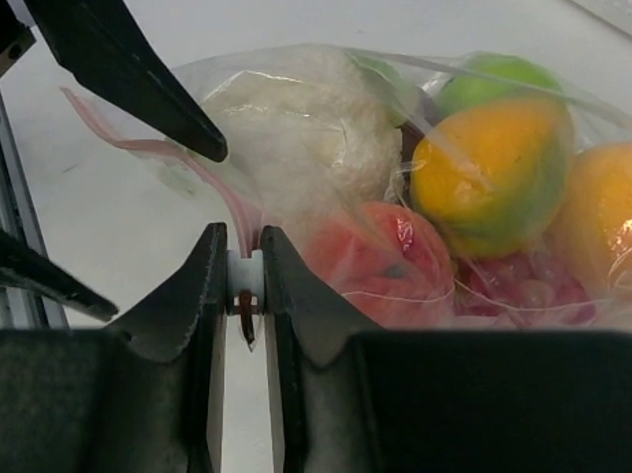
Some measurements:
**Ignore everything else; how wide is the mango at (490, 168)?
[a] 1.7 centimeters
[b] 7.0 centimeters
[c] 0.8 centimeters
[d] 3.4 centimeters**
b

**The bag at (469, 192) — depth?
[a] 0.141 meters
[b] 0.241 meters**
b

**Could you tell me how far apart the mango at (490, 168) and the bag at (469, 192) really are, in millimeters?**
15 millimeters

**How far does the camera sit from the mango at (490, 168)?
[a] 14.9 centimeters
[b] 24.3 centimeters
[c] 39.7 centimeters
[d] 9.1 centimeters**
b

